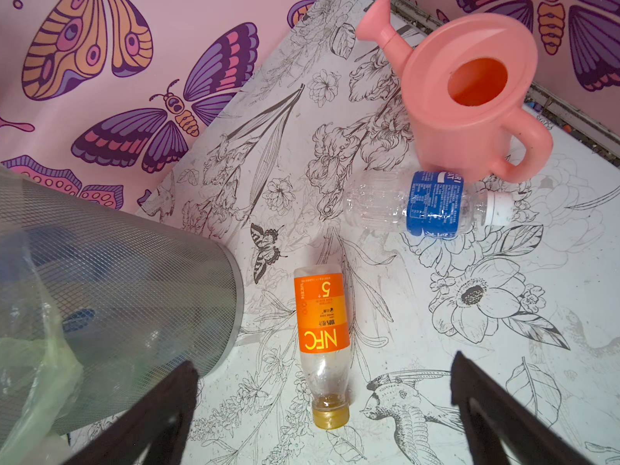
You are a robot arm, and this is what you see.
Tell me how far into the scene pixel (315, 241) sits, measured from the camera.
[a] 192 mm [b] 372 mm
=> [b]
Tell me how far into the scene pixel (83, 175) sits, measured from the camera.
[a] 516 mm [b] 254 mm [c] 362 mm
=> [a]
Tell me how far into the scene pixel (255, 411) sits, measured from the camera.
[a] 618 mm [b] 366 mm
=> [b]
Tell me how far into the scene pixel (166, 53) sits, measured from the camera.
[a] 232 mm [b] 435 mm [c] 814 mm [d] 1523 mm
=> [b]
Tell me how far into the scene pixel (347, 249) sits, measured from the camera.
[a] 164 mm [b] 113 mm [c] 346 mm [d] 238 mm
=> [c]
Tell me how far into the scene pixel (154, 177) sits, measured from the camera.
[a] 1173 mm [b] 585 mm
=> [b]
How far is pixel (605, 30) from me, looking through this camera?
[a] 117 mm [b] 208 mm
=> [b]
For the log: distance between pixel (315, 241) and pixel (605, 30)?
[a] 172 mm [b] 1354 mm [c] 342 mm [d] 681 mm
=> [c]
